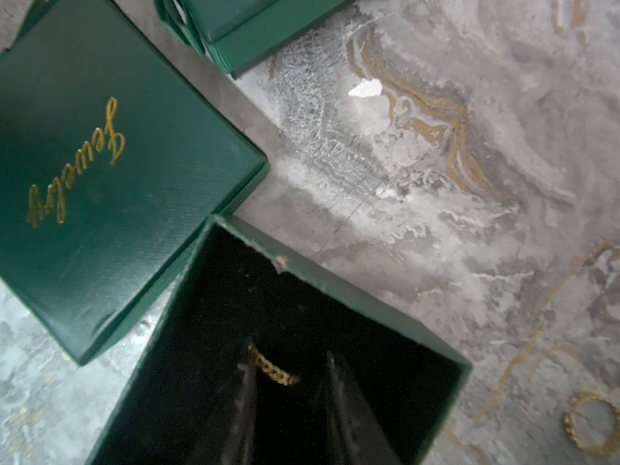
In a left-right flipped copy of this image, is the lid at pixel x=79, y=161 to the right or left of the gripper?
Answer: right
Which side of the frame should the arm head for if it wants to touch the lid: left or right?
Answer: left
